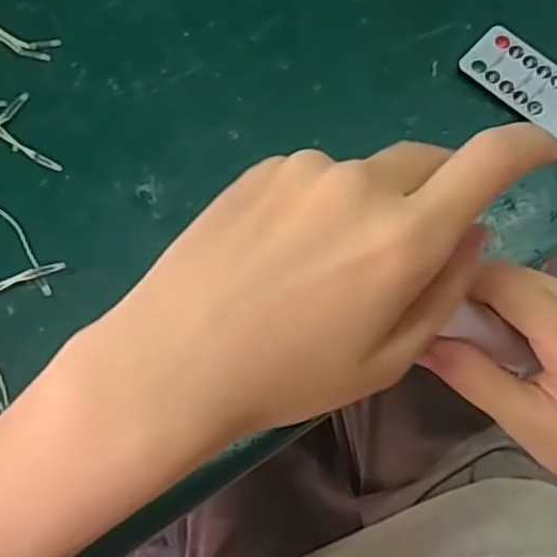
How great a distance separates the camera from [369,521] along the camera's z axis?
0.600 meters

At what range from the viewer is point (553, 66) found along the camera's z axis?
1.240 ft

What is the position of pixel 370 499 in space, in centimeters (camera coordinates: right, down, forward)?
(8.1, 18.3, 61.2)

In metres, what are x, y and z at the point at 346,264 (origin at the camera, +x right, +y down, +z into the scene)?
(0.019, -0.004, 0.187)

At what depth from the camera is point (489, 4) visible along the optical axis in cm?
40.3

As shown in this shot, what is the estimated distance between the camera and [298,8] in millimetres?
420

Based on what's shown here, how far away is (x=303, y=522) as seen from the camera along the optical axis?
629 mm

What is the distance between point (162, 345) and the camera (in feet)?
0.642

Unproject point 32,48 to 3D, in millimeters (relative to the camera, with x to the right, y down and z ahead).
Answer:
(-147, -141, 435)

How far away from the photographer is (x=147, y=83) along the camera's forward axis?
42.0 centimetres

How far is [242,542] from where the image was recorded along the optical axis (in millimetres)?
635

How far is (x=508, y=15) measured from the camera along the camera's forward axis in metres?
0.399
